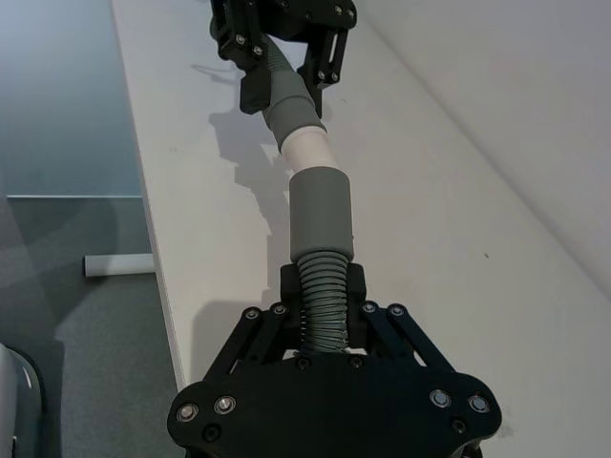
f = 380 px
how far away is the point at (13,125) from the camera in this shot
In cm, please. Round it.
Approx. 88 centimeters
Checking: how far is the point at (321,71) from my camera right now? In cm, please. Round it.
Approx. 21 centimeters
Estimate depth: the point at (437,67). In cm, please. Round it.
Approx. 59 centimeters
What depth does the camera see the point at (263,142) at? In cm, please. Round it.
Approx. 35 centimeters
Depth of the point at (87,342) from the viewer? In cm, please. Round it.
Approx. 88 centimeters
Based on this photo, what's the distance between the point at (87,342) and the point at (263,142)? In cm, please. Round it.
Approx. 79 centimeters
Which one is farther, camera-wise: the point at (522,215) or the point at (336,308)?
The point at (522,215)
